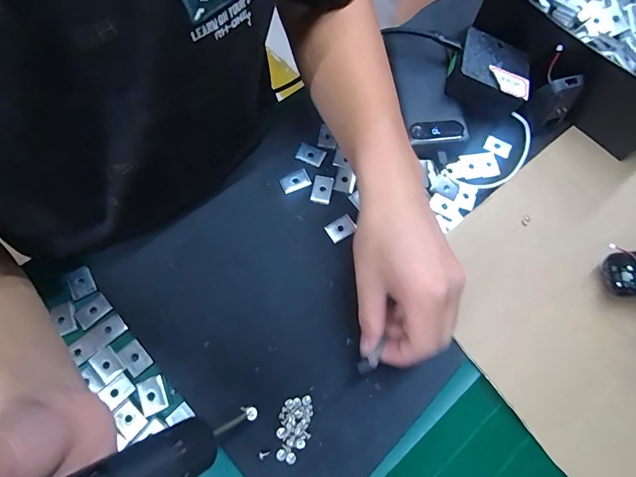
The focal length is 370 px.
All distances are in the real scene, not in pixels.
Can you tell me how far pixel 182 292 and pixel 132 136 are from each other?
0.514 feet

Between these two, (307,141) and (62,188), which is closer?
(62,188)

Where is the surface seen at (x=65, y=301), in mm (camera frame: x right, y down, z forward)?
(-224, 56, 343)

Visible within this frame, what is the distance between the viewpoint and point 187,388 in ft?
1.049

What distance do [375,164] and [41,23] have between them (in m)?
0.193

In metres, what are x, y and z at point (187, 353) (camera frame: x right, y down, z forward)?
(-0.112, 0.099, 0.330)

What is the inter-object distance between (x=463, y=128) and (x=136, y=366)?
1.267 feet

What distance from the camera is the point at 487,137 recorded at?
0.404m

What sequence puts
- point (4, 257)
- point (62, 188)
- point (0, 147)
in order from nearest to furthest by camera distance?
point (0, 147), point (62, 188), point (4, 257)

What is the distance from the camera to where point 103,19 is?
18.0 cm

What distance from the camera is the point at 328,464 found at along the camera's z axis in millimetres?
302

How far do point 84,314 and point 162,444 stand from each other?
0.185 metres

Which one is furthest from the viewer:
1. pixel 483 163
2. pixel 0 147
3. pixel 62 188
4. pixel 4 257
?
pixel 483 163

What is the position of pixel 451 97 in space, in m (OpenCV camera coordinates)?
(0.144, -0.150, 0.394)

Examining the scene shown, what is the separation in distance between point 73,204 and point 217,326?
148 millimetres

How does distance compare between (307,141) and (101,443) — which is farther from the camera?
(307,141)

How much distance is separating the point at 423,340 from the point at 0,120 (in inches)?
10.36

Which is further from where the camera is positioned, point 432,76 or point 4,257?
point 432,76

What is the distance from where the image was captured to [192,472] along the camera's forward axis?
219 mm

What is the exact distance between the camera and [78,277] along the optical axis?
1.151 feet

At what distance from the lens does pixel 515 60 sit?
1.289 feet

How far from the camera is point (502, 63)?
0.385 metres

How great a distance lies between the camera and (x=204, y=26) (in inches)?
8.19
